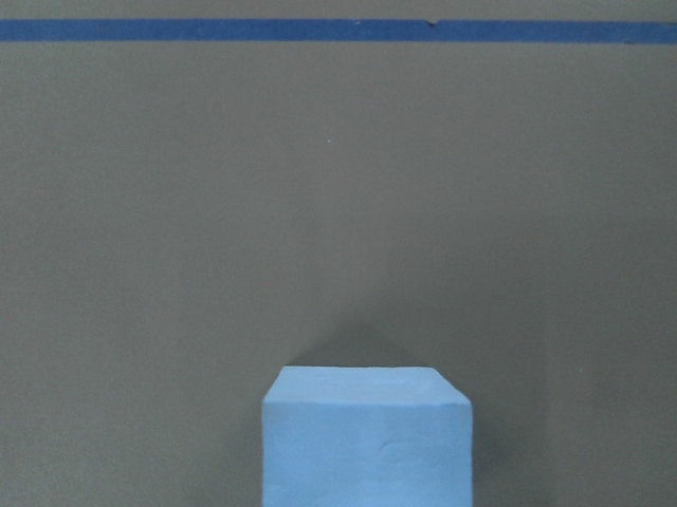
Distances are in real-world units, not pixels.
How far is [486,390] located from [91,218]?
0.176 m

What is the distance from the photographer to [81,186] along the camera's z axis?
20.2 centimetres

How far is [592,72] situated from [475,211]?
7.7 centimetres

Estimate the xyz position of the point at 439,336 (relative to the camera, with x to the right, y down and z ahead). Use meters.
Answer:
(0.041, 0.033, 0.199)

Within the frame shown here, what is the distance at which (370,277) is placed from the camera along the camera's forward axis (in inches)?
7.87

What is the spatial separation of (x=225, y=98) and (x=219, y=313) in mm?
89

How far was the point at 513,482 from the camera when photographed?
0.196 metres

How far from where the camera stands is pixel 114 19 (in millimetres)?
205

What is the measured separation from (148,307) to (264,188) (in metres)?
0.068

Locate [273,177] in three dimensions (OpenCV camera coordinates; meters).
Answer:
(-0.027, -0.032, 0.202)

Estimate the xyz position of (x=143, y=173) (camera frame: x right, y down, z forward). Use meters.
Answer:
(-0.080, -0.034, 0.202)

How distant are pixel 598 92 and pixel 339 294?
5.37 inches

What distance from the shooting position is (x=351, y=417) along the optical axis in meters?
0.136

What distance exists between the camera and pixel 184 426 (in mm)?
198

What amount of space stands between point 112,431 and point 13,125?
134mm

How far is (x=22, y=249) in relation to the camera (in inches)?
7.93

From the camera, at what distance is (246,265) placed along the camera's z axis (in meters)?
0.200

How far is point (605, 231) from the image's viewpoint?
7.90 inches
